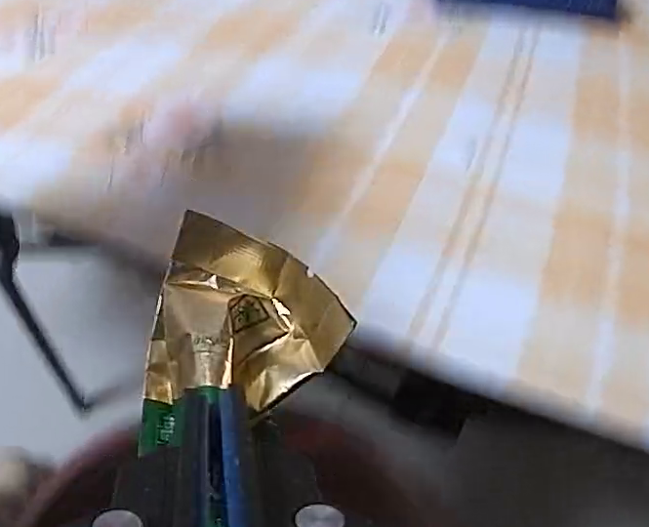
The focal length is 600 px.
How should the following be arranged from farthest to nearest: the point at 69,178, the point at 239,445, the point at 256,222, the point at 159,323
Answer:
the point at 69,178 > the point at 256,222 > the point at 159,323 > the point at 239,445

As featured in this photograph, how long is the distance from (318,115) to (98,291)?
2.204 ft

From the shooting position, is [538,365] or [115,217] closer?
[538,365]

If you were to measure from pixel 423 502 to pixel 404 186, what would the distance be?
17.7cm

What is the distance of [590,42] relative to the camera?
0.320 metres

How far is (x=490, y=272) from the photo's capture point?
8.23 inches

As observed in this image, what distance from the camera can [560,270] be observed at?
209mm

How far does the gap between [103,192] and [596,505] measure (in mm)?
642

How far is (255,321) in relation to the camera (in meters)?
0.138

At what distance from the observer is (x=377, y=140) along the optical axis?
0.851 ft

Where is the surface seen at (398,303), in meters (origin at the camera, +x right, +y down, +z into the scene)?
(0.025, 0.013, 0.202)

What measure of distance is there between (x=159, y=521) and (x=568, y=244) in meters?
0.185

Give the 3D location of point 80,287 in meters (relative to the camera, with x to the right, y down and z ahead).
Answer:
(-0.365, 0.037, 0.853)

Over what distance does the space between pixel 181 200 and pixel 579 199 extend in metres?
0.164

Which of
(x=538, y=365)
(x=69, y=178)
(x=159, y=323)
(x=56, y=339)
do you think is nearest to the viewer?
(x=159, y=323)

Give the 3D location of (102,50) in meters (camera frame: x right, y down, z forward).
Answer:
(-0.132, -0.132, 0.334)

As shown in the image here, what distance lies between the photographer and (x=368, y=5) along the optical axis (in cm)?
35.1

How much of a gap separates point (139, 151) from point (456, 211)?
14.2 cm

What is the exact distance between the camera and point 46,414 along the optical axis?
70.4cm

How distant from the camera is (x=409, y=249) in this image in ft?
0.713

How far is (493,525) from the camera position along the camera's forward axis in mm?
611

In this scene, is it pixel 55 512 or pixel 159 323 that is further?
pixel 55 512
